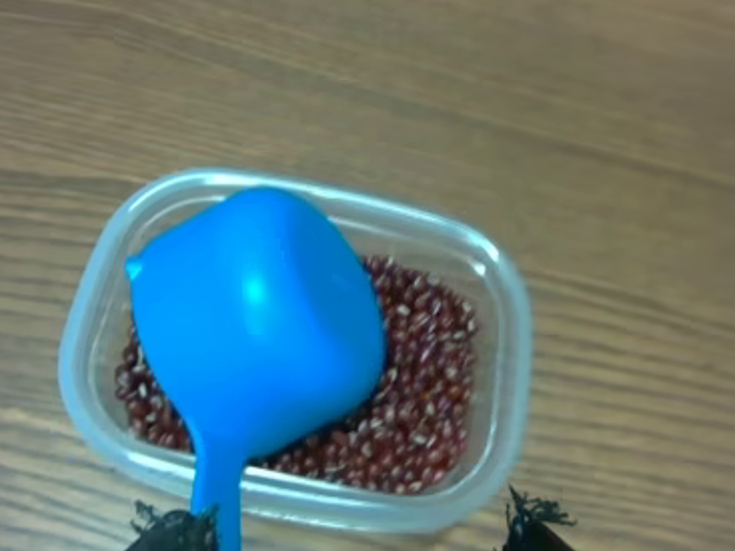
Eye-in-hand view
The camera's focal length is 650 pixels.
**Question:** Should the blue scoop at (257, 309) be moved right in order to line up with the stationary gripper?
**Answer:** Yes

**Question:** Is the end effector offset to the right relative to the scoop handle at (217, 481)?
**Answer:** Yes

**Question:** Toward the blue scoop at (257, 309) in the image: is the scoop handle at (217, 481) moved up or down?
**Answer:** Up

**Question:** Would the fingertips move past the blue scoop at (257, 309) with the gripper advancing 6 centimeters?
**Answer:** No

**Question:** Would a 4.7 centimeters forward shift leave the gripper's fingertips beyond the scoop handle at (217, 481)?
**Answer:** No

